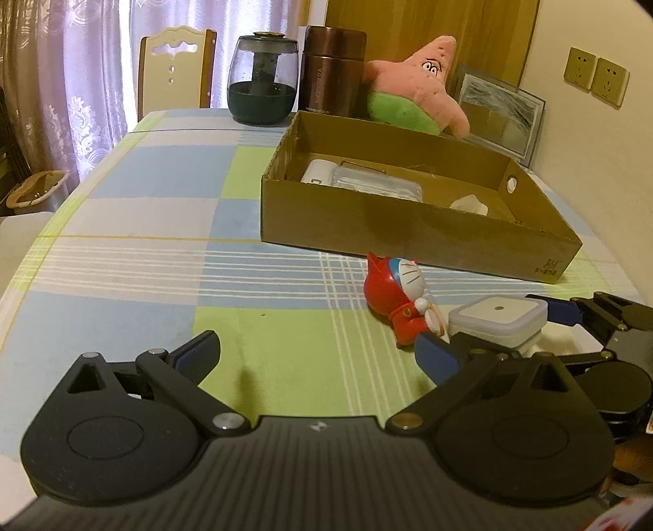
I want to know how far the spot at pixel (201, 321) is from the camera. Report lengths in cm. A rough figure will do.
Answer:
20
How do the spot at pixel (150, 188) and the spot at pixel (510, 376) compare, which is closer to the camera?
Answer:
spot at pixel (510, 376)
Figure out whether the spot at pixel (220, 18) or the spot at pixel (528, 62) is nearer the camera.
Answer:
spot at pixel (528, 62)
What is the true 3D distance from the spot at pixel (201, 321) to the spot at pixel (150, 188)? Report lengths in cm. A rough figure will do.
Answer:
20
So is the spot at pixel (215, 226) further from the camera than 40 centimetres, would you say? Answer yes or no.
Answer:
No.
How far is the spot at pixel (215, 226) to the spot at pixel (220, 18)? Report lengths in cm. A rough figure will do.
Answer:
131
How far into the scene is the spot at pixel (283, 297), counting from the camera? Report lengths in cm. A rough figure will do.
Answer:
23
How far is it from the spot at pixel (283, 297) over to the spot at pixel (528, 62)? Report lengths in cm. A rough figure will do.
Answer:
80
